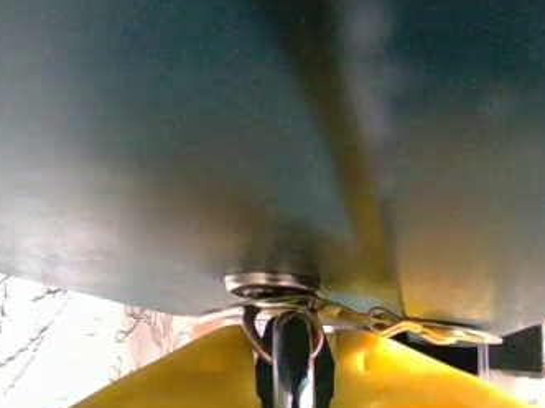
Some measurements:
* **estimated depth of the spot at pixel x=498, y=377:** 20.8 centimeters
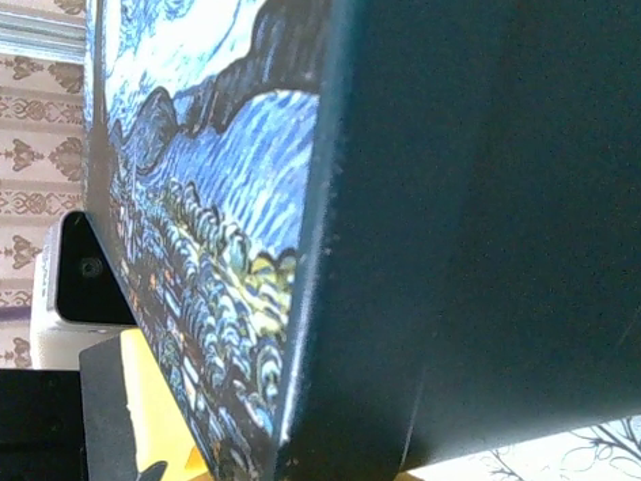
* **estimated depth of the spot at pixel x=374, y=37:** 4.2 centimeters
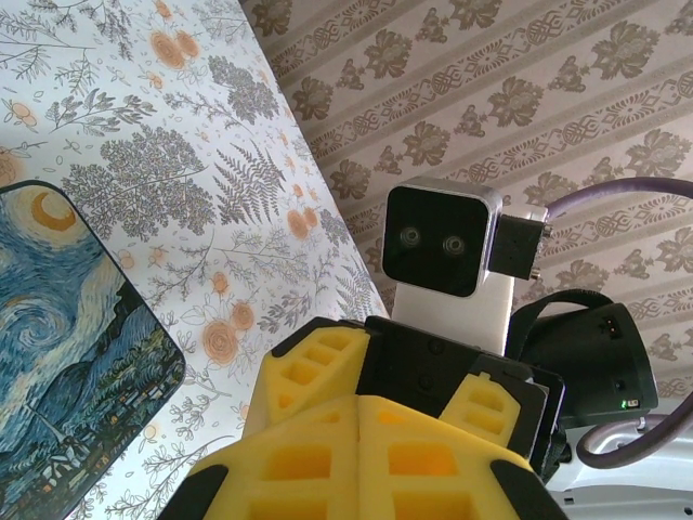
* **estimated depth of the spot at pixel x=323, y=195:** 63.7 centimeters
